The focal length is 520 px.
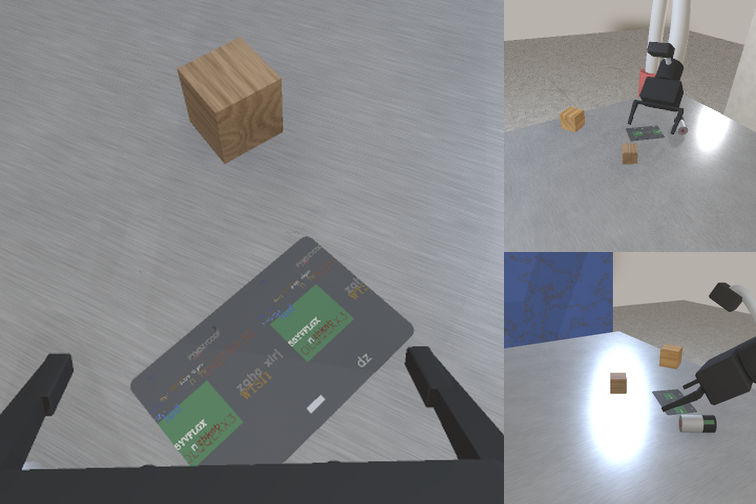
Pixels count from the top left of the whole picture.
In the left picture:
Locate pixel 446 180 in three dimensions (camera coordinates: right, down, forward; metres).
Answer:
(0.078, -0.029, 0.210)

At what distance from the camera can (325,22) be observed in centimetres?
26.2

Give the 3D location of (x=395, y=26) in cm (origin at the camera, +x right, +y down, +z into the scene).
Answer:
(7.0, -11.0, 25.6)

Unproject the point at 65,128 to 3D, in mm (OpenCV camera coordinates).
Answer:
(-85, -57, 239)

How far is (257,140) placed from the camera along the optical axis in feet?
0.731

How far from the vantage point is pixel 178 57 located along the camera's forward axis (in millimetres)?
257

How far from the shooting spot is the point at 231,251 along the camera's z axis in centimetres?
20.1

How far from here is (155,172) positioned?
22.3 cm

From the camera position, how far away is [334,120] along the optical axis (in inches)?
9.05

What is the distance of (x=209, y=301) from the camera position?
7.54 inches

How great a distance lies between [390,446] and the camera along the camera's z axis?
0.534 ft

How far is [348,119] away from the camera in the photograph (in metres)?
0.230
